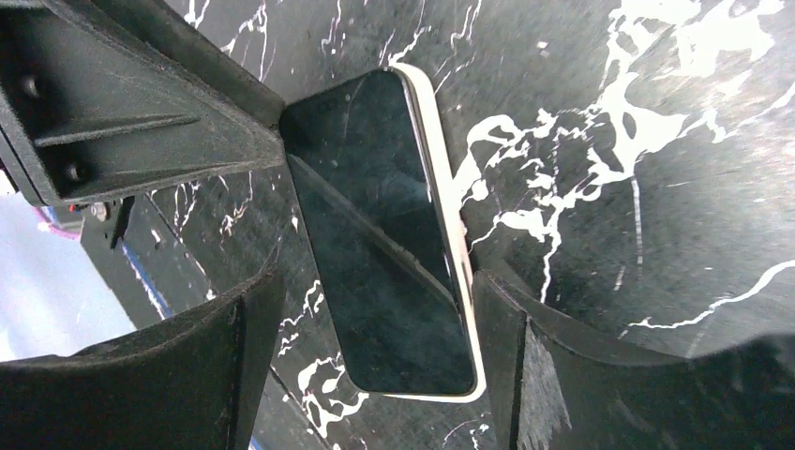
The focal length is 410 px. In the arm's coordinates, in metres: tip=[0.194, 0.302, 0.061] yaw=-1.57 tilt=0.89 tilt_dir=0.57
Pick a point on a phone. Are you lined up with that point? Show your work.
Phone: at (363, 136)
Where the gripper would land, going straight down: (416, 261)
Offset right in the picture ≈ -0.024 m
Offset up in the picture ≈ 0.052 m
Picture right, in the arm's axes = (cos(yaw), sin(yaw)) = (cos(-1.57), sin(-1.57)) = (0.001, -1.000)
Picture up, in the arm's axes = (-sin(yaw), cos(yaw)) = (1.000, 0.001)
Move = offset right × picture right + offset up × picture up = -0.024 × (0.001, -1.000) + 0.052 × (1.000, 0.001) = (0.052, 0.024) m
Goal = tip + move = (0.194, 0.302) + (0.052, 0.024) = (0.246, 0.326) m
Distance to move = √(0.052² + 0.024²) = 0.057 m
Lined up (within 0.02 m)? 0.057 ≥ 0.02, so no
